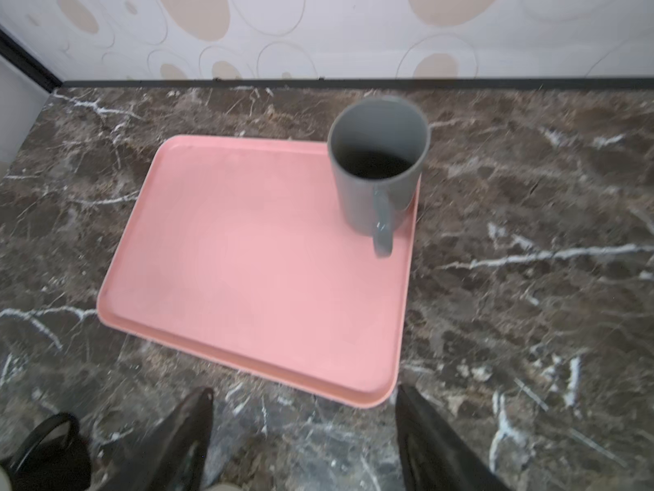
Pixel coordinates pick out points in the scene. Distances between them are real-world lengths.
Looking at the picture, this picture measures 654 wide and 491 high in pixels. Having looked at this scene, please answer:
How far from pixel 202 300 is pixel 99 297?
144mm

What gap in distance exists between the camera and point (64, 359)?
33.3 cm

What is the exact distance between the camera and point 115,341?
12.98 inches

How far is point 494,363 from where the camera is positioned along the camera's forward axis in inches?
10.62

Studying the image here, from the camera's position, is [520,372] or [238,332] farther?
[238,332]

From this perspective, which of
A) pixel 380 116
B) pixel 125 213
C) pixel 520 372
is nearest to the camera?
pixel 380 116

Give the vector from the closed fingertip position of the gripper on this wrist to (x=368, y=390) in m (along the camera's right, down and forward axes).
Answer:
(0.049, 0.082, 0.179)

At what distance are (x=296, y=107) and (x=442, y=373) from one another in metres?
0.361

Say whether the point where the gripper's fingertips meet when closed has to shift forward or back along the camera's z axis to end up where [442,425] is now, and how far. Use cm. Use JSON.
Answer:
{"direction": "back", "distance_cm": 1.8}

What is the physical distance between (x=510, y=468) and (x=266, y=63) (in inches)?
21.51

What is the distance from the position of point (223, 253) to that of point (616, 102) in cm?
47.6

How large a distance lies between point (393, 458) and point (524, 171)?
307 millimetres

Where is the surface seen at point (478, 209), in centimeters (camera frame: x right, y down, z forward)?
(16.4, -3.7, 31.5)

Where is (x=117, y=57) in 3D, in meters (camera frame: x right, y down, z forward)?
(-0.388, -0.325, 0.469)

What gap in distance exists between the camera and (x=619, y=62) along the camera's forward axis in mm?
346

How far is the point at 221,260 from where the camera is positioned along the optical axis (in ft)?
1.108

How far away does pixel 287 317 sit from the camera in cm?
30.6

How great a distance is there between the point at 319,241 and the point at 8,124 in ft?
2.296

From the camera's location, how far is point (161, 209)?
0.375 metres

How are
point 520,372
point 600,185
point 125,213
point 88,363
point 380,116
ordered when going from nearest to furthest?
point 380,116, point 520,372, point 600,185, point 88,363, point 125,213

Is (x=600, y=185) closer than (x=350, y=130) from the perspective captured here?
No

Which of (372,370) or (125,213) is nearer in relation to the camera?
(372,370)

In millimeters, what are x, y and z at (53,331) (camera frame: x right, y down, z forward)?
(-379, 111, 347)

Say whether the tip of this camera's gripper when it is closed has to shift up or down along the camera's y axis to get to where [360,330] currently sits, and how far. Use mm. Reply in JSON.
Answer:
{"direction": "down", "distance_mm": 33}

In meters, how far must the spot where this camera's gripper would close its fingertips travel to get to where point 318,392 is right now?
0.193

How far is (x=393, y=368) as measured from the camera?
27.2cm

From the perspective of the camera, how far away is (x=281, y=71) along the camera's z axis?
43.7 centimetres
